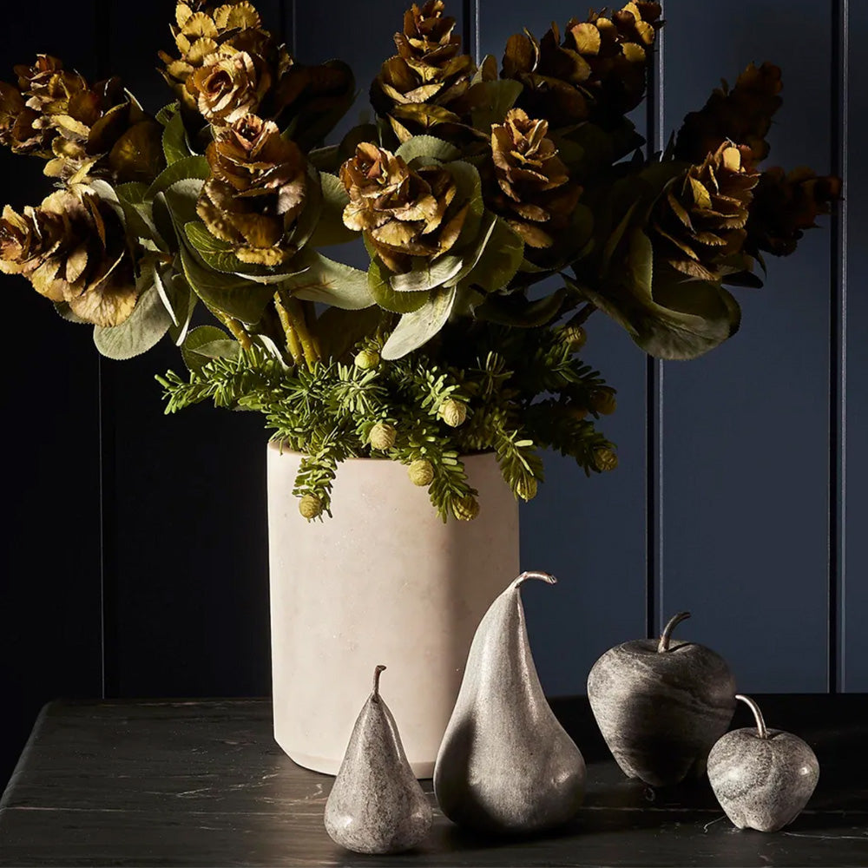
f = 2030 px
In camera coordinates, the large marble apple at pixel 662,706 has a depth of 1.54m.
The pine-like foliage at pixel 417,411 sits 1.52m from the camera.
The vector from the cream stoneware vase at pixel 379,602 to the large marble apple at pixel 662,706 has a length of 0.23m.
